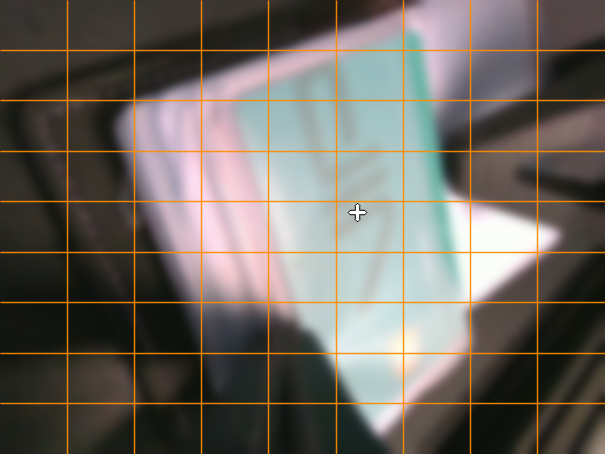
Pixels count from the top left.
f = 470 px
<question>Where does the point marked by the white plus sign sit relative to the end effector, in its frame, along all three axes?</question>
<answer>2 cm to the right, 2 cm up, 2 cm forward</answer>
